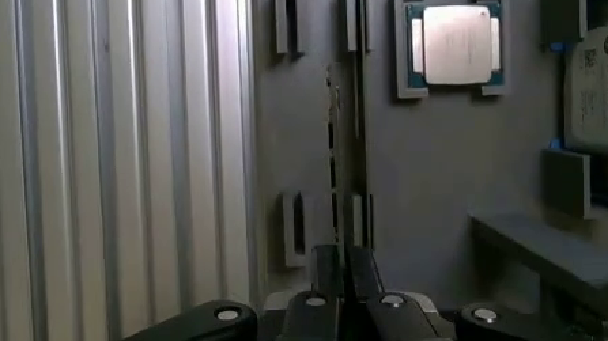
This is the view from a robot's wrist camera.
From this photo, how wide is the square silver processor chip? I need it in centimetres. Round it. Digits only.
4
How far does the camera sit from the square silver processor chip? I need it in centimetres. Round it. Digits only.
29
